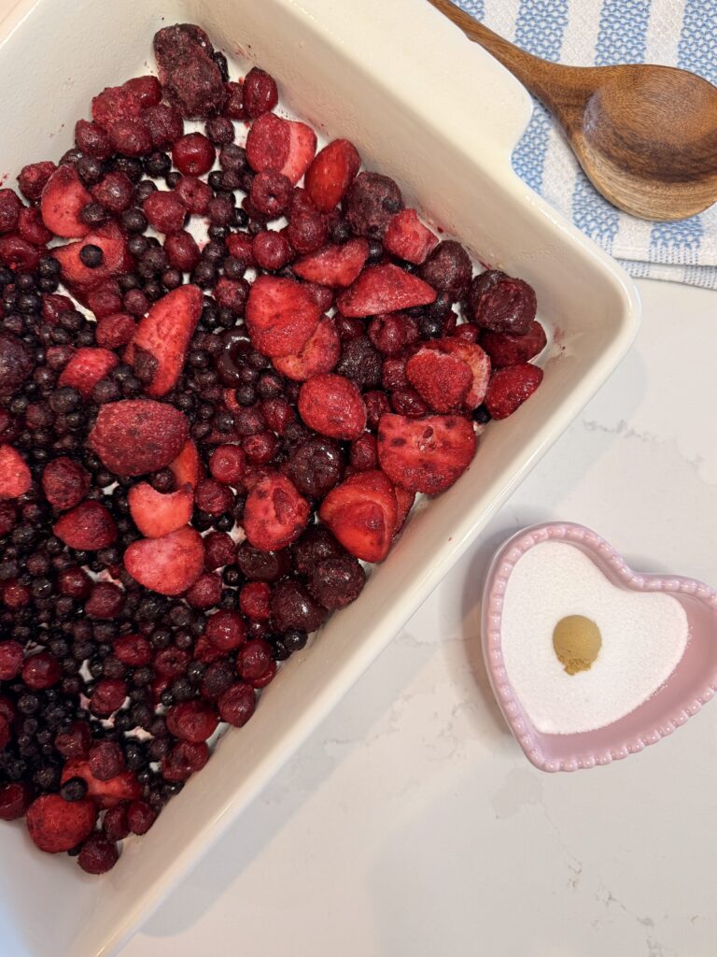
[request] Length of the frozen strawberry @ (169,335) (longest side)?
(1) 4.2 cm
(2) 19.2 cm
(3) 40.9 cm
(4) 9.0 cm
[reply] (1)
